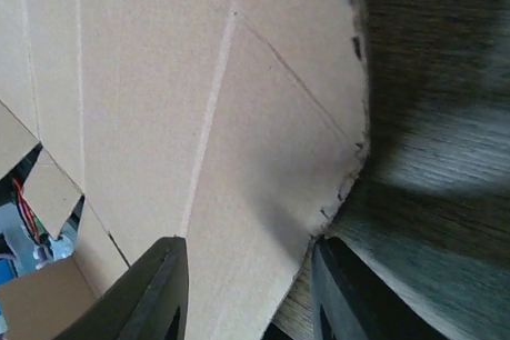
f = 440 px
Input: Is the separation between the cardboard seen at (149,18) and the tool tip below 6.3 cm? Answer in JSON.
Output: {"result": false}
